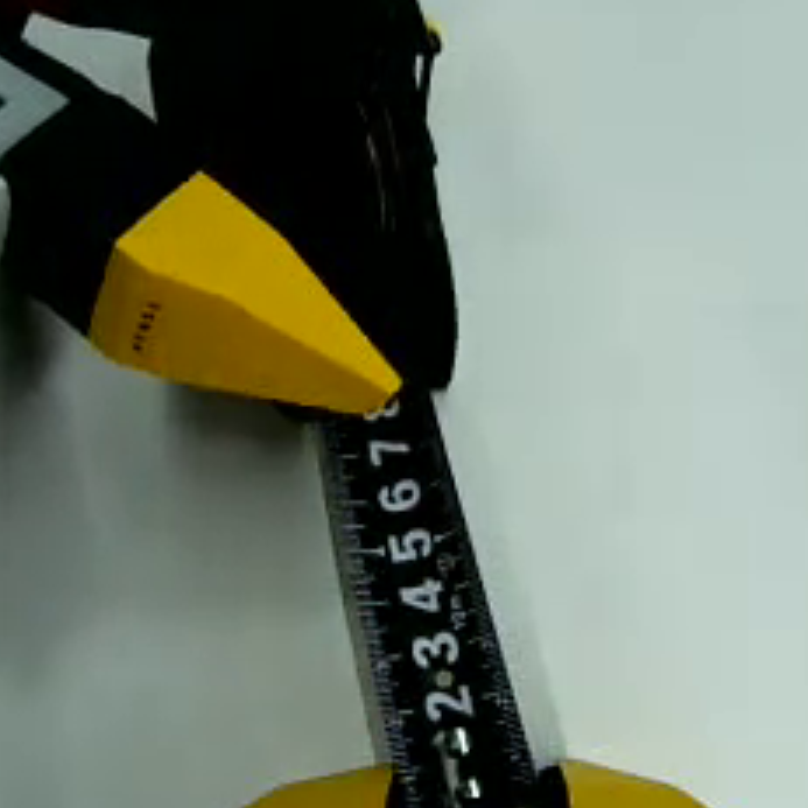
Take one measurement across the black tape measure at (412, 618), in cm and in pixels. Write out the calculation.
True size ~ 2.2 cm
Edges: (359, 633), (484, 598)
Size in the image = sqrt((484 - 359)**2 + (633 - 598)**2) = 130 px
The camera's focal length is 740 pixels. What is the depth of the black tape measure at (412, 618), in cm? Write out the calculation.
Distance = focal length * true size / size in the image = 740 * 2.2 / 130 = 12.5 cm
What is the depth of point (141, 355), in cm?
10.8
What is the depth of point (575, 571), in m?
0.143
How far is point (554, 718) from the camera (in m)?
0.131
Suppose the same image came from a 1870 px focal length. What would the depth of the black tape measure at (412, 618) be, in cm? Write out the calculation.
Distance = focal length * true size / size in the image = 1870 * 2.2 / 130 = 31.6 cm
